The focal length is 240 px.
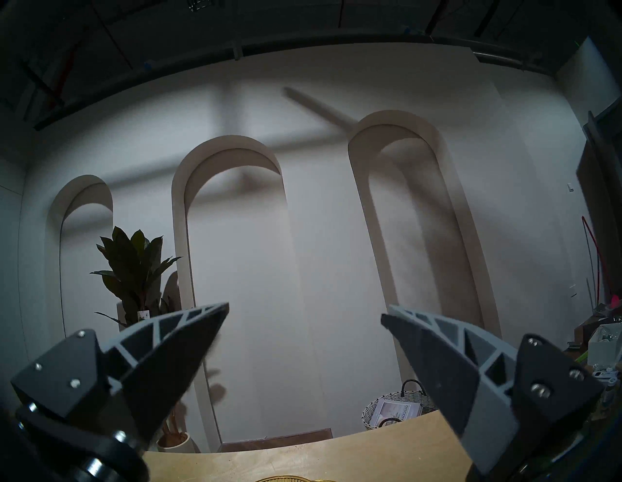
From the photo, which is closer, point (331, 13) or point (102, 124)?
point (102, 124)

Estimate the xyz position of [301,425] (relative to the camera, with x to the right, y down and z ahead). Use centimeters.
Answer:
(-4.7, 127.4, 149.9)

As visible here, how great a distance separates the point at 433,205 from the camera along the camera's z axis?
5.921ft

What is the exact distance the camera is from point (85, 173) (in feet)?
5.320

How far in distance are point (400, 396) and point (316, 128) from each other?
1799 millimetres

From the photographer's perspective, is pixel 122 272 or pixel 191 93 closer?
pixel 122 272

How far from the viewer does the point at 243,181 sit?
182.2 centimetres

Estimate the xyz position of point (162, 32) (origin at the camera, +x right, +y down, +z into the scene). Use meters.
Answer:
(-2.069, -2.968, 2.635)

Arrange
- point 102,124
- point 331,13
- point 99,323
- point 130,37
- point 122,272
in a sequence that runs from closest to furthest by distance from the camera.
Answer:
point 122,272 → point 99,323 → point 102,124 → point 130,37 → point 331,13

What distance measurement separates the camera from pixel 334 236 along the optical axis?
5.122 ft

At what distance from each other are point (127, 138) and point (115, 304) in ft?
4.333

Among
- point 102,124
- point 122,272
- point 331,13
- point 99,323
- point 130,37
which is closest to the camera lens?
point 122,272

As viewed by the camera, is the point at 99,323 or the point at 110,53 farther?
the point at 110,53

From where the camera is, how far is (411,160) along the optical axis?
6.149ft

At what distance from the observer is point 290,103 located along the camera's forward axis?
5.729 ft

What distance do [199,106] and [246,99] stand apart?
0.378m

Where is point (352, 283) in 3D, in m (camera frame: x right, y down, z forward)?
(0.286, 0.273, 1.506)

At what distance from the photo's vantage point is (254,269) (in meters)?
1.697

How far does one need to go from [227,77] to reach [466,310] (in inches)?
103.85

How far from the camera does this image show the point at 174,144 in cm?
167.1

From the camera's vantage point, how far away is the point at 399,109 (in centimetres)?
175.1

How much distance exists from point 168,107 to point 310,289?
5.994 feet

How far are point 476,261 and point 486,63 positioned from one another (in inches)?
94.59
